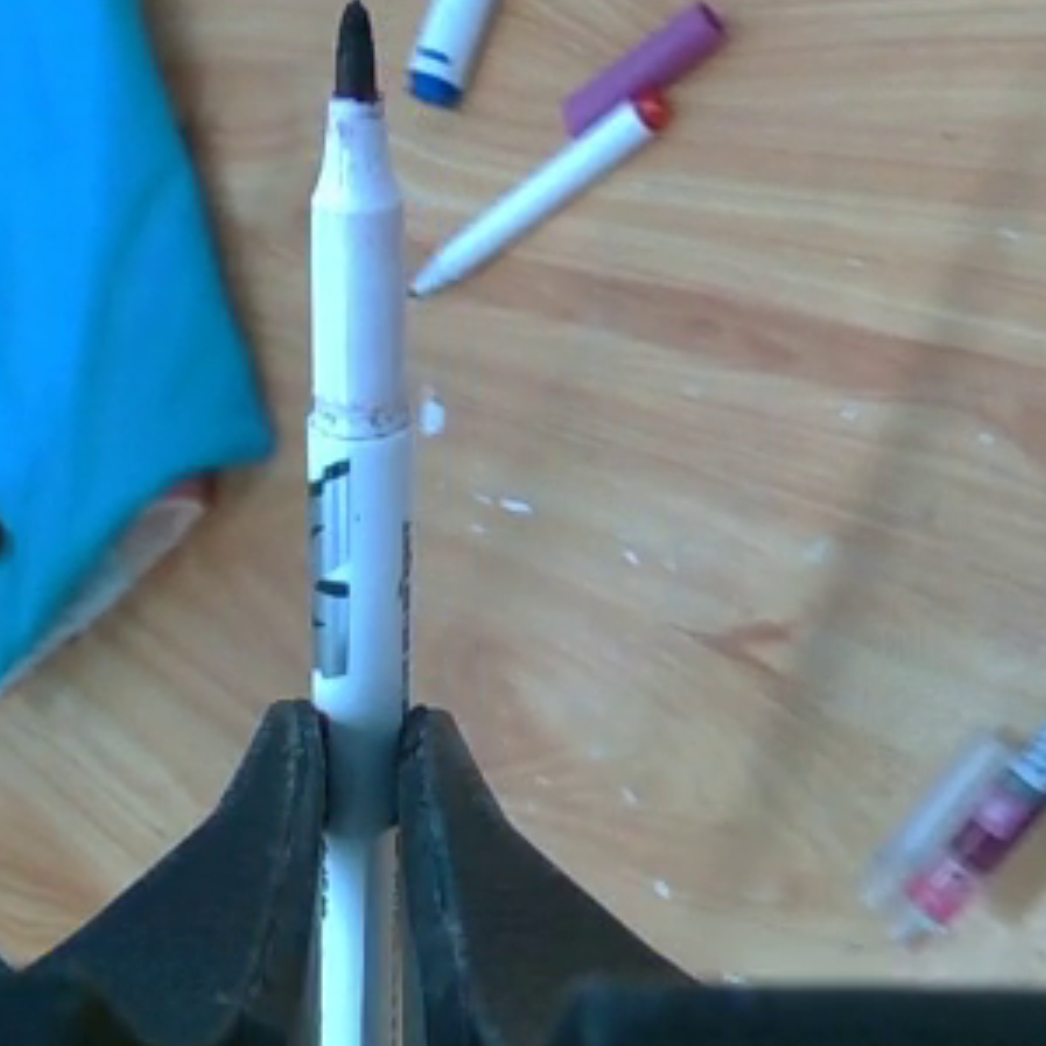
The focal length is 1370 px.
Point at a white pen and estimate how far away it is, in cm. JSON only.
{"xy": [362, 421], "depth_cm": 12.2}
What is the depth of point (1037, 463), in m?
0.25
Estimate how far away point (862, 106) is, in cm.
29.2
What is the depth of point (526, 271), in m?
0.35
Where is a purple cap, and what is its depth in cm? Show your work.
Position in the image: (687, 40)
Endpoints: (567, 129), (715, 18)
Span in pixels = sqrt((715 - 567)^2 + (129 - 18)^2) = 185 px
Actual span ≈ 4.3 cm
Distance = focal length * actual span / span in pixels = 1370 * 4.3 / 185 = 31.8 cm
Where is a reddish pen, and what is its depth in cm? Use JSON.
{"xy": [942, 869], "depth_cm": 23.4}
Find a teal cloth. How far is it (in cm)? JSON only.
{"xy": [26, 334], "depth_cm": 48.2}
